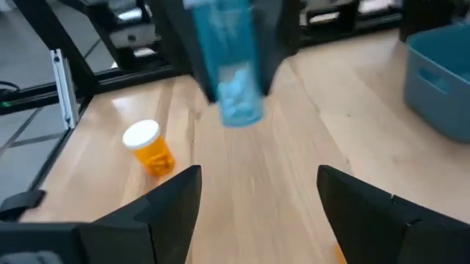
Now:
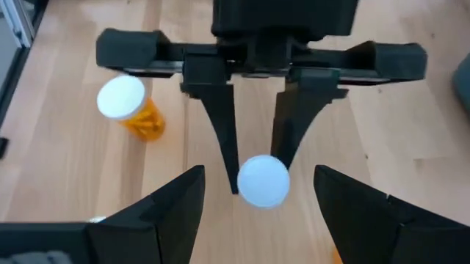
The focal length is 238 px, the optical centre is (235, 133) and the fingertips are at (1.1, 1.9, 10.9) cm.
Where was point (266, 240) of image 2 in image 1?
[267, 241]
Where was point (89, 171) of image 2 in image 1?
[109, 207]
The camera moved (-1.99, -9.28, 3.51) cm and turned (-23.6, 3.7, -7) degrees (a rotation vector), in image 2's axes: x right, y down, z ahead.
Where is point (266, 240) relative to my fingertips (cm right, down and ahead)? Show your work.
Same point in image 1: (267, 241)
Lens distortion: small
With the camera's turn undone = (267, 241) rotated by (23.6, -3.7, 7) degrees = (243, 138)
Shift in y = 138 - 240 = -102 px
Pixels from centre = 138 - 133 = 5 px
Depth = (focal length * move down - pixels from centre * move ahead) / shift = (238 * (-9.28) - 5 * 3.51) / (-102) = (-2208.64 - 17.55) / (-102) = -2226.19 / (-102) = 21.8 cm
Right of the camera = (x - centre x) * depth / focal length = (266 - 235) * 21.8 / 238 = 2.8 cm
Down from the camera = (y - centre y) * depth / focal length = (240 - 133) * 21.8 / 238 = 9.8 cm
From the fingertips = (right, down, depth) - fingertips = (2.8, 9.8, 21.8) - (1.1, 1.9, 10.9) = (1.7, 7.9, 10.9) cm
Would closing now pinch that exact spot? no
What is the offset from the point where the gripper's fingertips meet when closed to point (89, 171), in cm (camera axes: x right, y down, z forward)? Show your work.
Same point in image 1: (109, 207)
Lens distortion: small
With the camera's turn undone = (109, 207) rotated by (23.6, -3.7, 7) degrees = (90, 91)
Shift in y = 91 - 171 = -80 px
Pixels from centre = 91 - 133 = -42 px
Depth = (focal length * move down - pixels from centre * move ahead) / shift = (238 * (-9.28) - (-42) * 3.51) / (-80) = (-2208.64 - (-147.42)) / (-80) = -2061.22 / (-80) = 25.8 cm
Right of the camera ~ -16.0 cm
Down from the camera ~ 4.2 cm
From the fingertips = (right, down, depth) - fingertips = (-16.0, 4.2, 25.8) - (1.1, 1.9, 10.9) = (-17.1, 2.3, 14.9) cm
Would closing now pinch that exact spot? no
